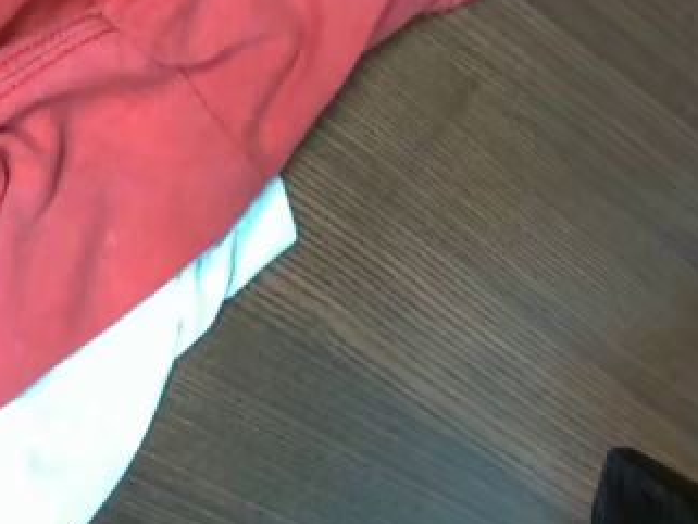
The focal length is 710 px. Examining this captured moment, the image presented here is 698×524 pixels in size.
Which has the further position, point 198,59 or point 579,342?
point 579,342

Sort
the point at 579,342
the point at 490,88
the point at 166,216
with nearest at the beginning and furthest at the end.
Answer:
the point at 166,216
the point at 490,88
the point at 579,342

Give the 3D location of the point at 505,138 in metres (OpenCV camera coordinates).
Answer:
(0.052, -0.042, 0.245)

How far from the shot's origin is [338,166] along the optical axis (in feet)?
0.744

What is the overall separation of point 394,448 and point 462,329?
47 millimetres

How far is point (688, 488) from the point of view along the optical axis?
0.085 meters

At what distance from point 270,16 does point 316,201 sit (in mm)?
61

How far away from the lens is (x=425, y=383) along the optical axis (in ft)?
0.815

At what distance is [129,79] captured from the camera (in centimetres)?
17.9

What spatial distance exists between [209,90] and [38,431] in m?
0.112

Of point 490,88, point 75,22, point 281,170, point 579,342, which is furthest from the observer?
point 579,342

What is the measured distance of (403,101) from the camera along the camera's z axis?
9.10 inches

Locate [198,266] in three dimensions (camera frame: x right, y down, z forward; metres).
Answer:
(-0.045, 0.001, 0.207)

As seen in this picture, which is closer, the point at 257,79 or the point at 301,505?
the point at 257,79

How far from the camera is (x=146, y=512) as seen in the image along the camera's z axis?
222 mm

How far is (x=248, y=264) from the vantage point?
216 mm

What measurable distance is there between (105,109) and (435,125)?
0.352 ft

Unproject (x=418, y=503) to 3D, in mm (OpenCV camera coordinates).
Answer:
(23, 84, 255)

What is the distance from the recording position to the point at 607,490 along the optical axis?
3.89 inches

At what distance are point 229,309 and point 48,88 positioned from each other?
8.7 centimetres

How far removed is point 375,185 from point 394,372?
64 millimetres

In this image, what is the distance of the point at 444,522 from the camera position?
25.9 cm

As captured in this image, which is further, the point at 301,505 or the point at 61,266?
the point at 301,505
